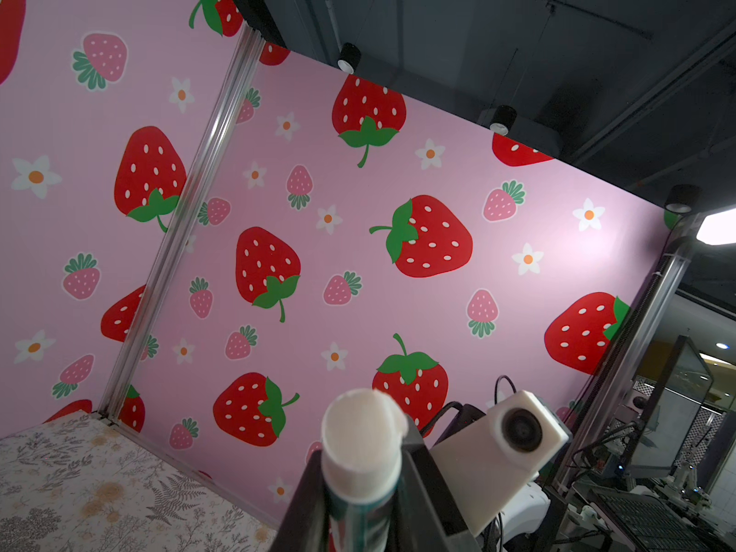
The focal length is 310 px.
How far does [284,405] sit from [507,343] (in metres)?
0.52

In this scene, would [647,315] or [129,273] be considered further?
[129,273]

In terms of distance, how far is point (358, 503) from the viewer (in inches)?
2.44

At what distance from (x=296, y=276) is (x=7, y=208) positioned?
47.0cm

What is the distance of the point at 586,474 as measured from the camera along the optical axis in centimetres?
58.6

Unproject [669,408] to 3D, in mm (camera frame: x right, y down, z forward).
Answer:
(489, 201, 487)

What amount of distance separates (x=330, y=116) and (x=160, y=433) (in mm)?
835

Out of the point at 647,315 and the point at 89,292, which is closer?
the point at 647,315

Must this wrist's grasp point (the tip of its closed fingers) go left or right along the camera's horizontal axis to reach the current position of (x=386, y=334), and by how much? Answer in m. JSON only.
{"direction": "right", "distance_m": 0.041}

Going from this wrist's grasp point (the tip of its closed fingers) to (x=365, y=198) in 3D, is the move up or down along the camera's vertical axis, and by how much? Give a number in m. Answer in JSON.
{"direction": "up", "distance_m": 0.217}

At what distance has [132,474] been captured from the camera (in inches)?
24.80

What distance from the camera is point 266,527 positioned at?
2.123 ft

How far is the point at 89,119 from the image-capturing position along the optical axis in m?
0.54

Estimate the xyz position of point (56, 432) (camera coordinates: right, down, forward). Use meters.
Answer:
(-0.656, 0.308, 0.646)

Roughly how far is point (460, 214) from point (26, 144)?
74.8cm

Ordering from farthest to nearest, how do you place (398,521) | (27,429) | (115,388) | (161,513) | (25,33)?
1. (115,388)
2. (27,429)
3. (161,513)
4. (25,33)
5. (398,521)

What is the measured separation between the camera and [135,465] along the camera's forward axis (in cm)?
65.1

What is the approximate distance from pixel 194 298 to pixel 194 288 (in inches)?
0.92

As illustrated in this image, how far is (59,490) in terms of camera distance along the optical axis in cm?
54.3

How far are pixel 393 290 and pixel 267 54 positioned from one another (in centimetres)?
60.2

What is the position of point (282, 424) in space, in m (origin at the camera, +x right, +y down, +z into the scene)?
(-0.202, 0.329, 0.722)

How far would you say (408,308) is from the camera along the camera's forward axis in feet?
2.25

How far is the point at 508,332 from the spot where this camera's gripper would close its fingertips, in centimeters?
63.7

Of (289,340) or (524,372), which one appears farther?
(289,340)

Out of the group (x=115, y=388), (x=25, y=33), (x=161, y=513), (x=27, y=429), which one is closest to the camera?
(x=25, y=33)

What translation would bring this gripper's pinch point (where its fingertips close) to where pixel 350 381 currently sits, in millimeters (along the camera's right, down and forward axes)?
(-42, 173, 608)

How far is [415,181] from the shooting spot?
2.259 feet
